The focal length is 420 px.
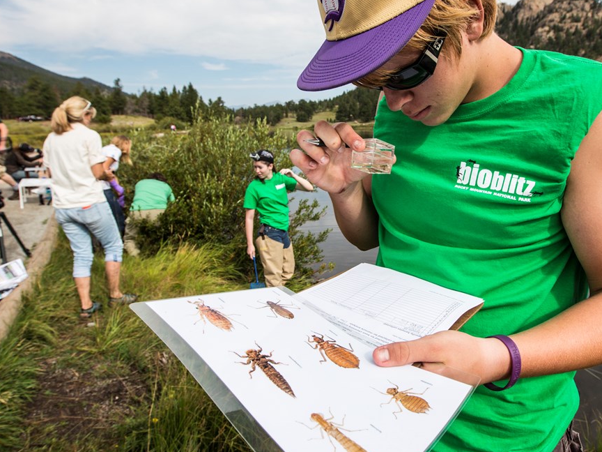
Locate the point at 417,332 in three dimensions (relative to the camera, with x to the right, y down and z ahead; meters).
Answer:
(0.30, 0.27, 1.04)

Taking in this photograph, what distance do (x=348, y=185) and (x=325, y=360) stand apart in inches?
23.5

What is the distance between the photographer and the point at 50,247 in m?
7.65

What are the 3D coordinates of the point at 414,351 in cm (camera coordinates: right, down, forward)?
(26, 28, 93)

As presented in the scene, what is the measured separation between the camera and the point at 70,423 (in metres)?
3.64

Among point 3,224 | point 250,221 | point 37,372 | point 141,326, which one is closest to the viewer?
point 37,372

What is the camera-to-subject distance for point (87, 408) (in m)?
3.85

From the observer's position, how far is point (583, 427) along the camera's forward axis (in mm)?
6357

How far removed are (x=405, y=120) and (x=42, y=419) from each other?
12.5 ft

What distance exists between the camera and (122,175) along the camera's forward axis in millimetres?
10459

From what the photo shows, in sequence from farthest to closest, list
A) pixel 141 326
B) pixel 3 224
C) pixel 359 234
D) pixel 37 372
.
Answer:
pixel 3 224 → pixel 141 326 → pixel 37 372 → pixel 359 234

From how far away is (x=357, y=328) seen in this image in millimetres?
1132

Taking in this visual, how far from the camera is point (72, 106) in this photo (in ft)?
16.7

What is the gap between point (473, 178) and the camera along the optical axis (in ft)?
3.77

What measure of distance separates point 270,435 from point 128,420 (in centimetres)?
326

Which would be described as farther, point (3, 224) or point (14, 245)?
point (3, 224)

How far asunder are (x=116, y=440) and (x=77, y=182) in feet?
9.34

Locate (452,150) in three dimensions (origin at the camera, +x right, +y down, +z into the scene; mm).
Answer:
(455, -226, 1197)

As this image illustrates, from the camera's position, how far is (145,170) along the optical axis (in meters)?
9.89

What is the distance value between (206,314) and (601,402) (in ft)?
29.6

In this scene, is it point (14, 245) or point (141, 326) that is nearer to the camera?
point (141, 326)

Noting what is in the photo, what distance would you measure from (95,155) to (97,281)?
2097 mm

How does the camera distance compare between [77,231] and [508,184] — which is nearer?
[508,184]
